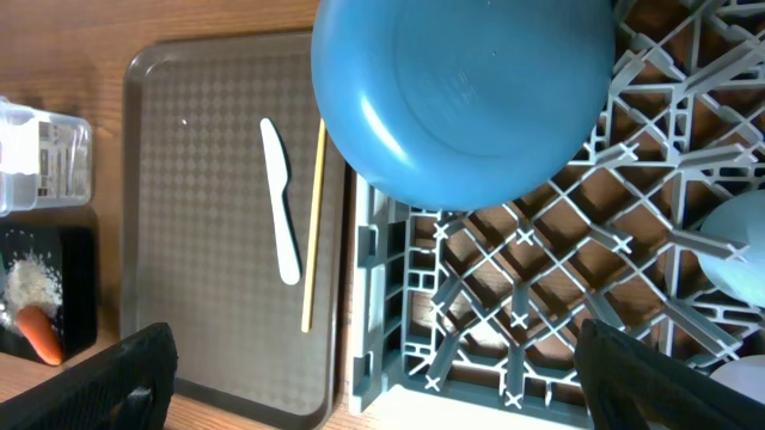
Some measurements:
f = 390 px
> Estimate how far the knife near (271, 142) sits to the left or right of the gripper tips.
Left: 4.4 in.
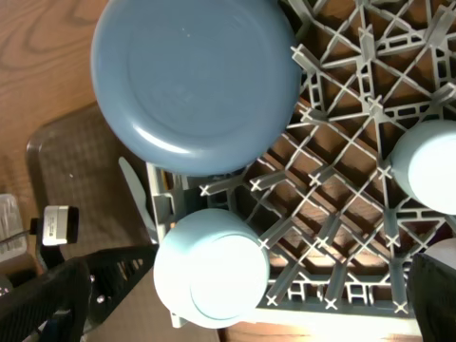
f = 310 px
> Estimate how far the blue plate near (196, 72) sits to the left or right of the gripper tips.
Left: 1.8 in.
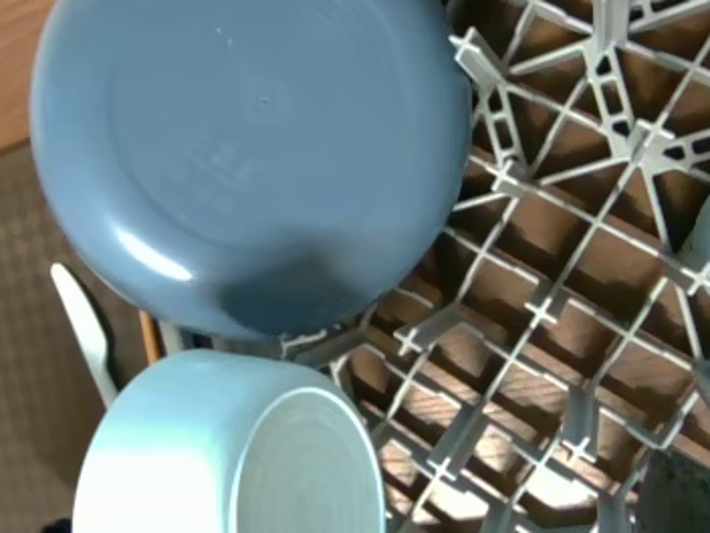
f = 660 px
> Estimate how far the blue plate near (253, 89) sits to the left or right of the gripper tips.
Left: 0.9 in.
